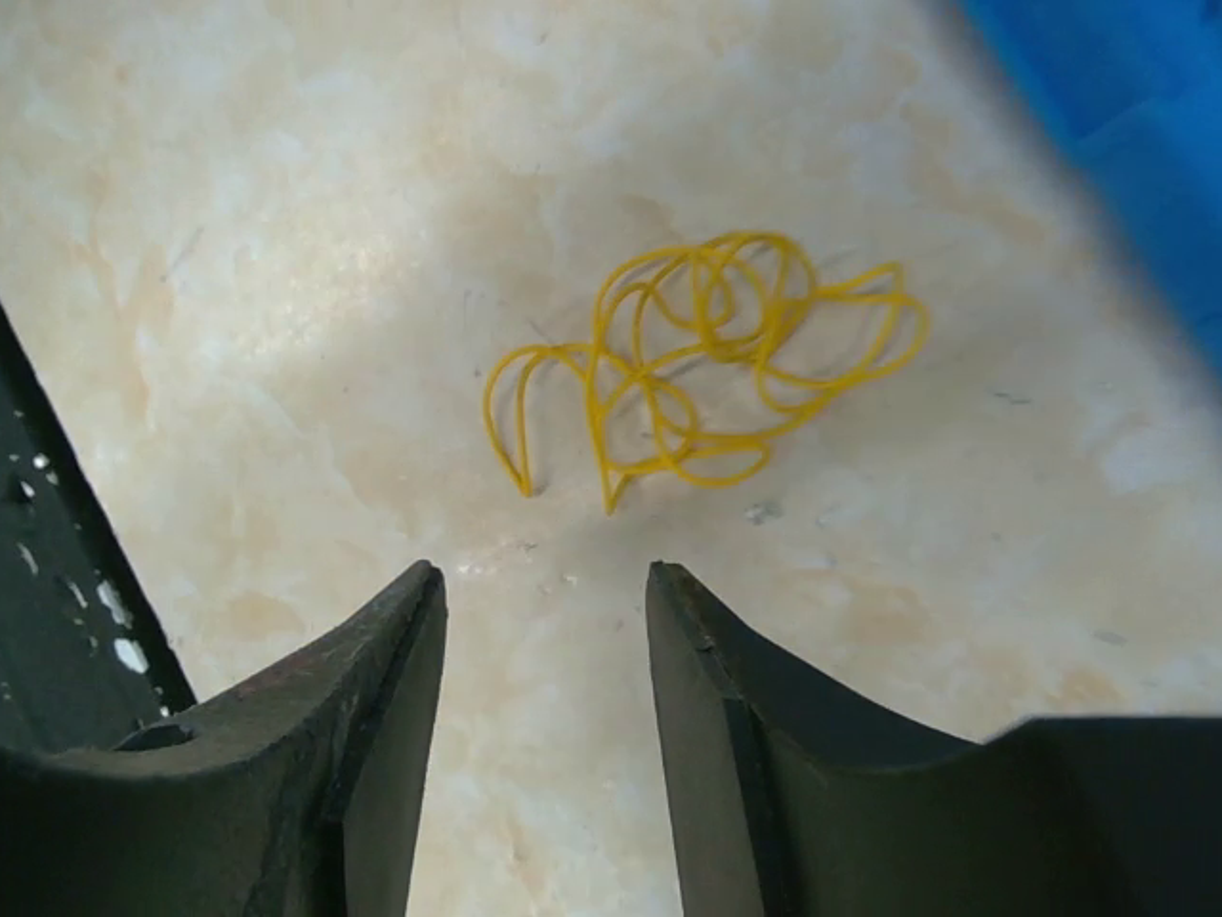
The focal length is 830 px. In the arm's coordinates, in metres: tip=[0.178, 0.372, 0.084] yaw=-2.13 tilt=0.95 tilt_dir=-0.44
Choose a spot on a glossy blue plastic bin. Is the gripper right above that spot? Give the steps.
Glossy blue plastic bin: pixel (1203, 100)
Spot straight below the gripper: (597, 561)
Error right in the image ~ 0.116 m
Error up in the image ~ 0.083 m
Image right, in the arm's axes = (cos(yaw), sin(yaw)) = (cos(-2.13), sin(-2.13)) = (-0.531, -0.848)
Image up, in the arm's axes = (-sin(yaw), cos(yaw)) = (0.848, -0.531)
Move = error right * image right + error up * image up = 0.116 * (-0.531, -0.848) + 0.083 * (0.848, -0.531) = (0.009, -0.142) m
New position = tip + move = (0.178, 0.372) + (0.009, -0.142) = (0.187, 0.230) m
Length of the move = sqrt(0.009**2 + (-0.142)**2) = 0.142 m
Lined up (within 0.02 m)? 0.142 >= 0.02, so no
